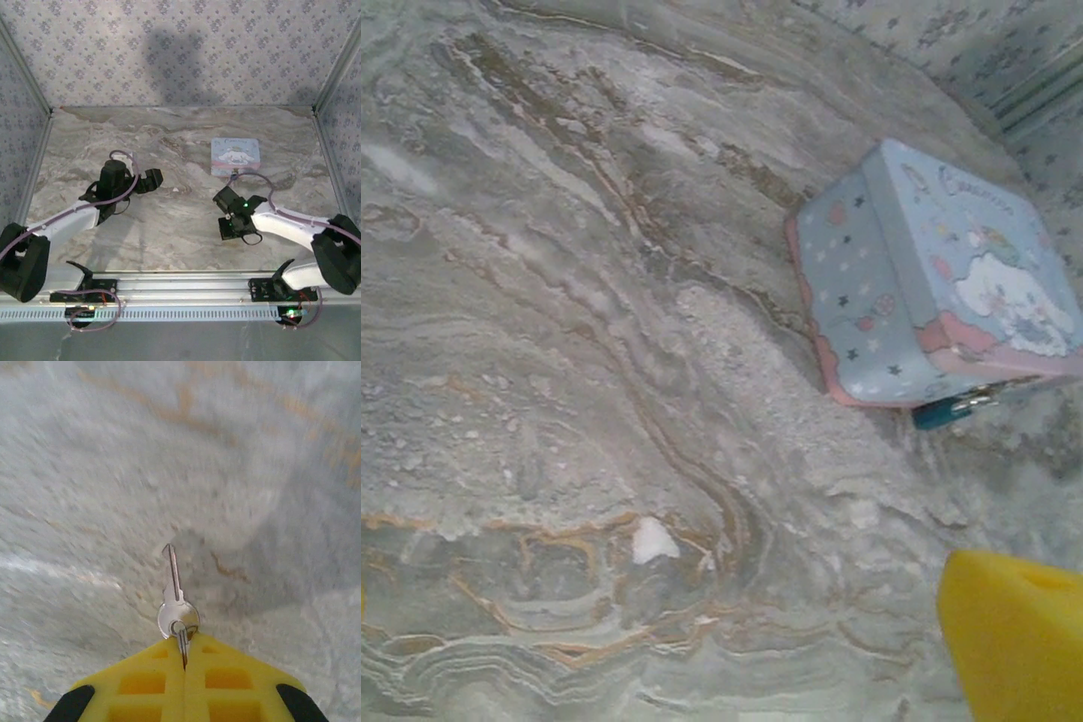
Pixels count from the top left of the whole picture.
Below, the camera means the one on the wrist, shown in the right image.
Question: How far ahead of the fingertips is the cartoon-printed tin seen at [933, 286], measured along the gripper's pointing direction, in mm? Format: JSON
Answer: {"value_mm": 199}

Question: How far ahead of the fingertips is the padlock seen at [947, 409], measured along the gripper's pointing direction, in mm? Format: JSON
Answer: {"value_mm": 232}

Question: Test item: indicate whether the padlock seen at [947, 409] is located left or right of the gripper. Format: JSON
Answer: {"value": "right"}

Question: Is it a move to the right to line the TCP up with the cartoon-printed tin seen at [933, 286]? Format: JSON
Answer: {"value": true}

